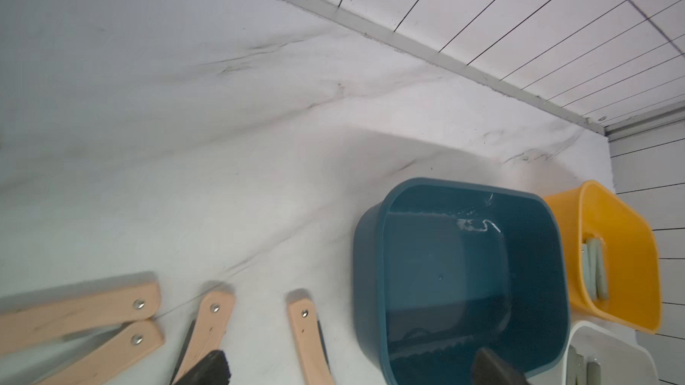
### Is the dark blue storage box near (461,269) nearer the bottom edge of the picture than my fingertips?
No.

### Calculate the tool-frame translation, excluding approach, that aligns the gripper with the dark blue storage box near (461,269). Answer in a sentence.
Go 13.9 cm right and 10.2 cm down.

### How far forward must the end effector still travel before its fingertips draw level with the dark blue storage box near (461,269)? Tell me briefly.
18.1 cm more.

